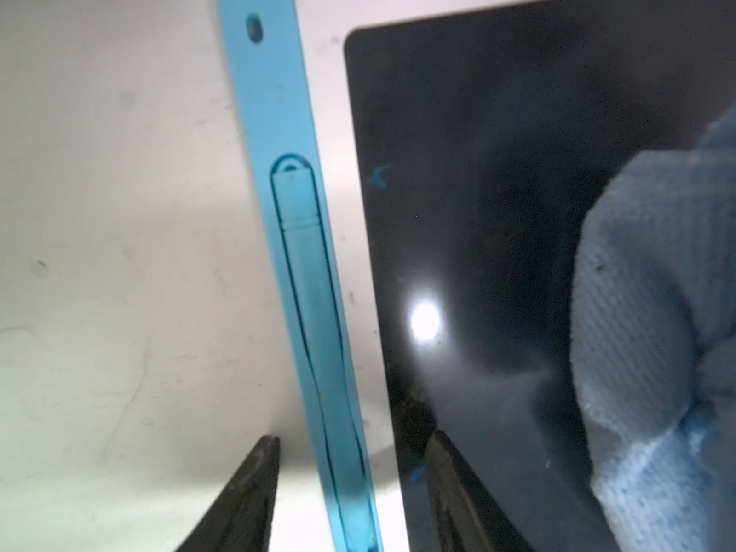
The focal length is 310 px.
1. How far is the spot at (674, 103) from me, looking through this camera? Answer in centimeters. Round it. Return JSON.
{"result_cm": 7}
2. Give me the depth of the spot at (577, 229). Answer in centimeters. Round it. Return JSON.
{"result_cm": 8}
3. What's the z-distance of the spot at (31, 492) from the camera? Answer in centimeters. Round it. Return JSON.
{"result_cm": 9}
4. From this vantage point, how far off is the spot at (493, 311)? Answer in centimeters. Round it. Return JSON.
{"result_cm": 8}
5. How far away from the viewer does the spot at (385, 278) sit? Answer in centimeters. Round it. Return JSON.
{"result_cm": 8}
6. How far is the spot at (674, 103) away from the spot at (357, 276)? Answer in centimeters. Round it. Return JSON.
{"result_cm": 8}
